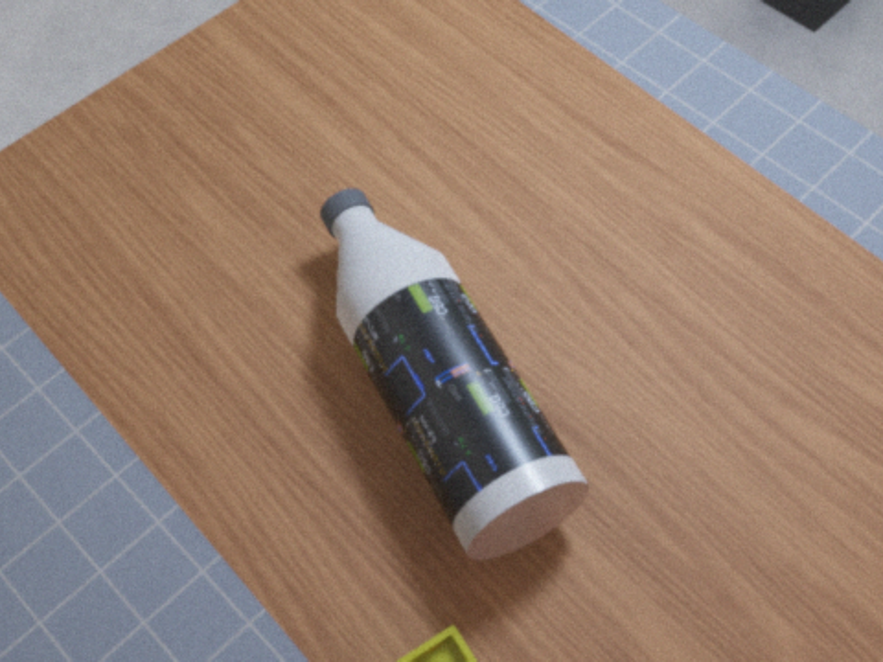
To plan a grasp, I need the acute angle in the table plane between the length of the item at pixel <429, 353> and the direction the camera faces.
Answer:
25 deg
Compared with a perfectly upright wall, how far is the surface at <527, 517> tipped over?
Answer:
0 deg
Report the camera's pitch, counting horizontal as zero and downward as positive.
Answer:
59 deg
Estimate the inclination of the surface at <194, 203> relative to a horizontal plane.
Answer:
0 deg
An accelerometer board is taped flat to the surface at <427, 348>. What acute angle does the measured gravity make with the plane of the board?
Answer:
78 deg
